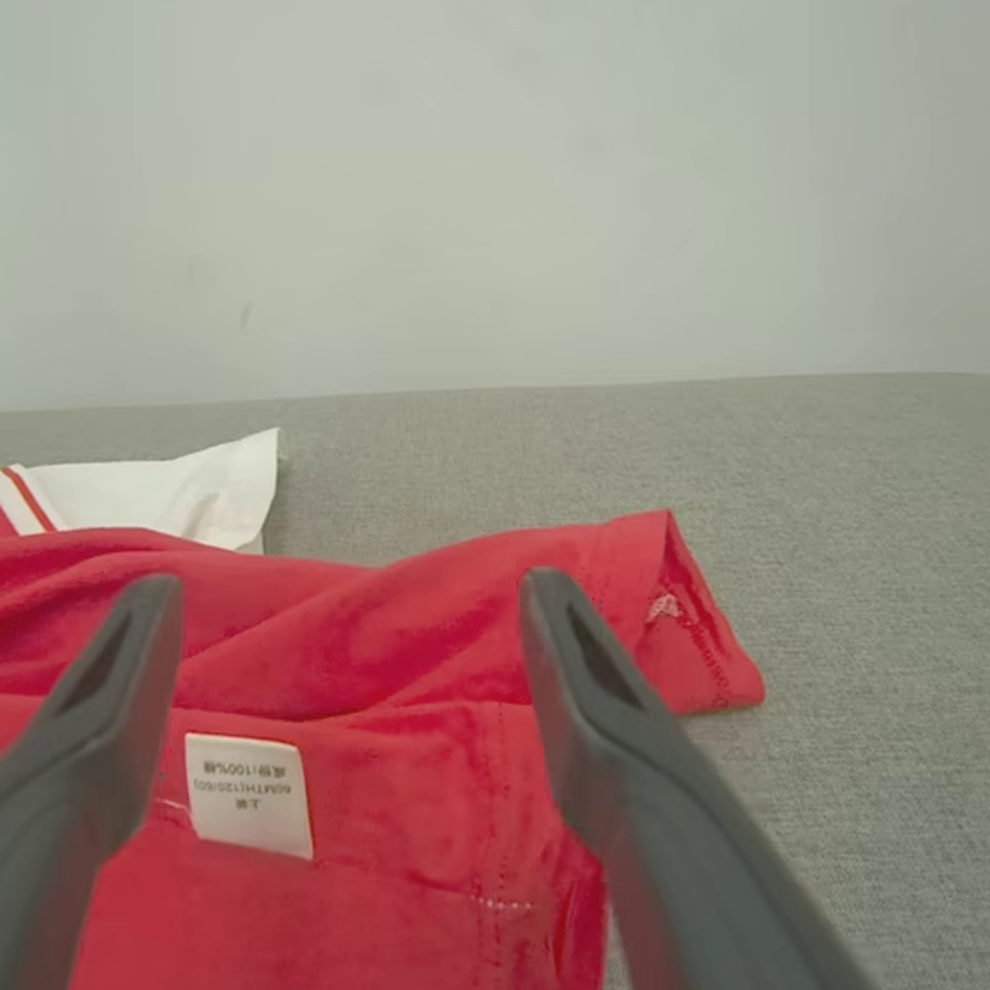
The true width of the label is 2.6 cm.
The estimated depth of the label from the camera is 18.3 cm.
